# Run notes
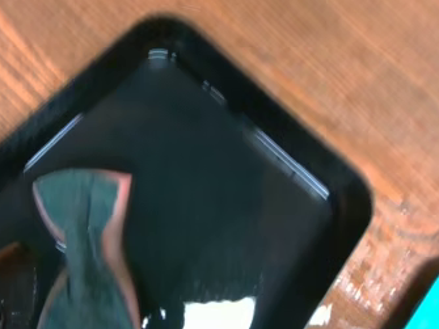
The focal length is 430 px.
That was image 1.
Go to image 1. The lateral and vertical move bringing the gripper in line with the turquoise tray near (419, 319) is 11.9 centimeters right and 17.7 centimeters down.
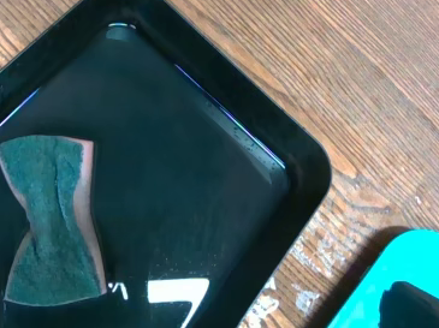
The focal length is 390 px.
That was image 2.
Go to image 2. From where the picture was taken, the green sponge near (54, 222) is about 20.4 centimeters away.
